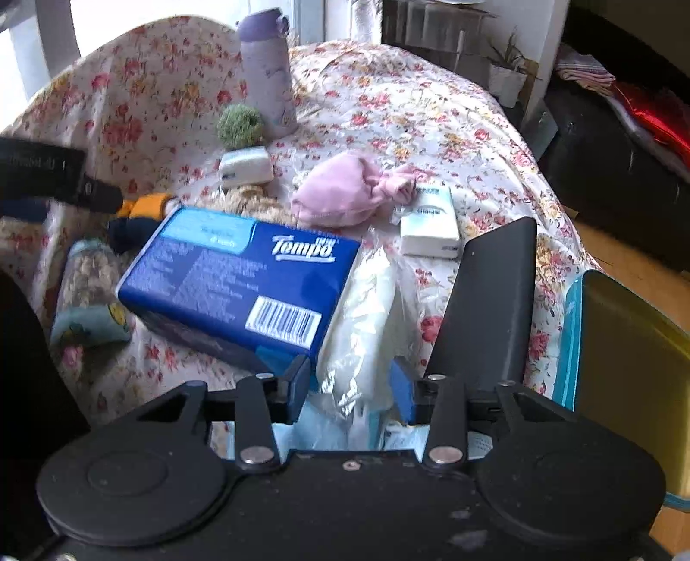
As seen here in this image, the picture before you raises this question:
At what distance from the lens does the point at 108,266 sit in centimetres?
22.5

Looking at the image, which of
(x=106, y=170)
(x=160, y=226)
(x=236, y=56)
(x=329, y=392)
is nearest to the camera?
(x=329, y=392)

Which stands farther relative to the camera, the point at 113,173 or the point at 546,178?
the point at 546,178

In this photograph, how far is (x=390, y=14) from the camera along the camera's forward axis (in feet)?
2.135

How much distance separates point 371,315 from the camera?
17.5cm

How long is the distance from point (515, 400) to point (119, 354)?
0.889 feet

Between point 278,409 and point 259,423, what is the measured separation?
0.087 ft

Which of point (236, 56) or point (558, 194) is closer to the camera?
point (236, 56)

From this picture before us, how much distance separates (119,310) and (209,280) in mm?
115

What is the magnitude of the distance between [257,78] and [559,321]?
43.1 cm

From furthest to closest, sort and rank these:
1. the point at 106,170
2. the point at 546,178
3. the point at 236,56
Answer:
1. the point at 546,178
2. the point at 236,56
3. the point at 106,170

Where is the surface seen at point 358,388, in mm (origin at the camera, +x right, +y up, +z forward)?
(2, -53, 159)

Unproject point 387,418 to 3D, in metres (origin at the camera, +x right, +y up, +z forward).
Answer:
(0.021, -0.081, 0.183)

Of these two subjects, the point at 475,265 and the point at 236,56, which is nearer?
the point at 475,265

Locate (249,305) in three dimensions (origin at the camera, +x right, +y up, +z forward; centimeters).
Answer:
(-5.8, -1.2, 17.4)

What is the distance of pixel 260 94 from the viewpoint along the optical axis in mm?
351

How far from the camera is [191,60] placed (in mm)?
330

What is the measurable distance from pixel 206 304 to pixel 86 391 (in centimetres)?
15.6

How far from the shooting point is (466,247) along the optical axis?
0.268 m

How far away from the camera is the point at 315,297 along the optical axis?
0.588 feet

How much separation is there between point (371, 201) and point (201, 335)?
0.560 feet

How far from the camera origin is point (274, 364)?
17.5cm

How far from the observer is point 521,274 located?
0.193m
